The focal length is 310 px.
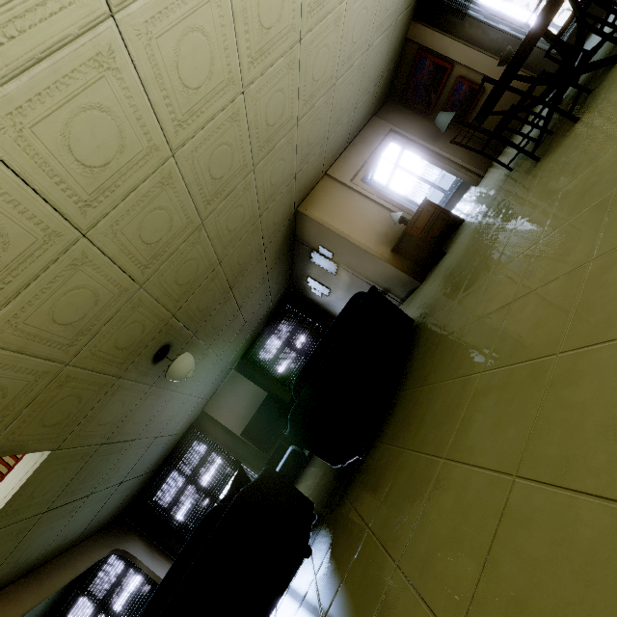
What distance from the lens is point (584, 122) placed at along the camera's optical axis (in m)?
2.54

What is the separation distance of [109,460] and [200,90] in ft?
18.0

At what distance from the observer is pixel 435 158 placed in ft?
22.0

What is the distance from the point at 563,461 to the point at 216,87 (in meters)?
3.36

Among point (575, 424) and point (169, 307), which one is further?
point (169, 307)

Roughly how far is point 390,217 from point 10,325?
5371 millimetres

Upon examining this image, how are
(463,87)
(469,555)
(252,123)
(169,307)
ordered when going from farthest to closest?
(463,87) > (169,307) > (252,123) > (469,555)

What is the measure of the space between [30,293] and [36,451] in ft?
7.04

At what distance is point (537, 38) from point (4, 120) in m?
4.14

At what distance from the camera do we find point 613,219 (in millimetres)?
1378

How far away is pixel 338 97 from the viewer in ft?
16.3

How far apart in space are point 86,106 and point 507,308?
2843 mm

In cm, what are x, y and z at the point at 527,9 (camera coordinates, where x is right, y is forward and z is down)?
(699, 983, -954)

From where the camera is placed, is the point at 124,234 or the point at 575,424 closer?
the point at 575,424

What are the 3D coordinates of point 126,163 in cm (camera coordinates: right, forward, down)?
(-139, 236, -111)

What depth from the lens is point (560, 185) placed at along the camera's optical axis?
2.21 m

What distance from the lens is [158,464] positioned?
764 centimetres

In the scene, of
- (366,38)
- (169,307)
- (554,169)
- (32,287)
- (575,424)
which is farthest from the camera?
(366,38)

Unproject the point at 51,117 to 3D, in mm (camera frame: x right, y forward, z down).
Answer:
(-1483, 1780, -1104)

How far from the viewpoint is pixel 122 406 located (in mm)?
4422

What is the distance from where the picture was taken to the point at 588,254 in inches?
54.9

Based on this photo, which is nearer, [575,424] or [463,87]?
[575,424]

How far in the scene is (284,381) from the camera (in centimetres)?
879
